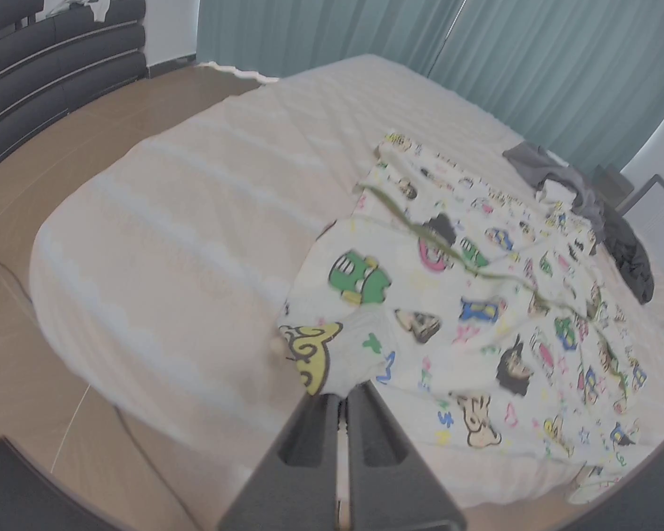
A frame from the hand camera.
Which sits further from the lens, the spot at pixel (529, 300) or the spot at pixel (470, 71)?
The spot at pixel (470, 71).
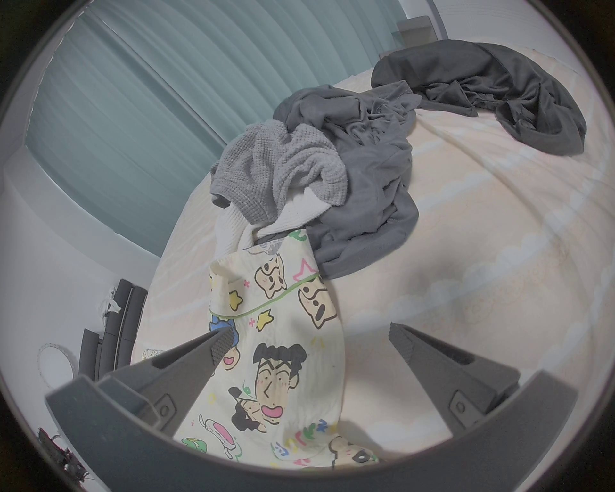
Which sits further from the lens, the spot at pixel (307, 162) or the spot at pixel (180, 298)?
The spot at pixel (180, 298).
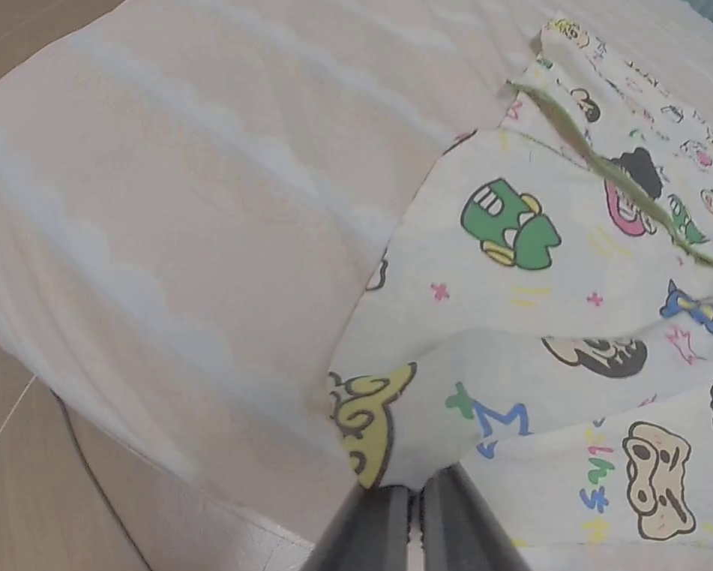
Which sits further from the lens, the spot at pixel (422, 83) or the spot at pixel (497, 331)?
The spot at pixel (422, 83).
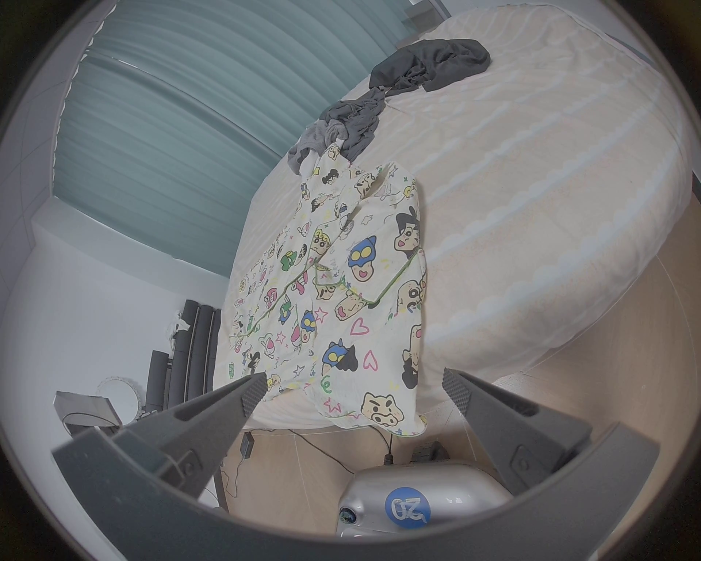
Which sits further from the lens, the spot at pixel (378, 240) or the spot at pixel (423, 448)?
The spot at pixel (423, 448).
